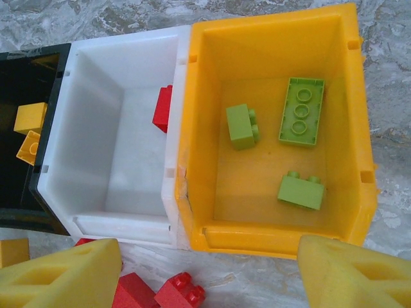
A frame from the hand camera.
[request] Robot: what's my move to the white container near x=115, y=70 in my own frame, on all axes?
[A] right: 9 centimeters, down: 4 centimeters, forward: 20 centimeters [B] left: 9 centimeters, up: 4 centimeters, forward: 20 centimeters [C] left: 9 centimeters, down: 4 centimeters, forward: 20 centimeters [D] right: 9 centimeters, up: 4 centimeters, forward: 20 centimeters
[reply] B
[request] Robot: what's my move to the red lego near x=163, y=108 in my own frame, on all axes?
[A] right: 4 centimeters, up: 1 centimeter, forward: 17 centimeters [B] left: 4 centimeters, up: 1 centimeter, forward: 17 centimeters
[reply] B
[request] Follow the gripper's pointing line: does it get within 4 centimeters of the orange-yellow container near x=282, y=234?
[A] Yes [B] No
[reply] B
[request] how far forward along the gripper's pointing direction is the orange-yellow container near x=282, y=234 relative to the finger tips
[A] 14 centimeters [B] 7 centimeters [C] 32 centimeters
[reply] B
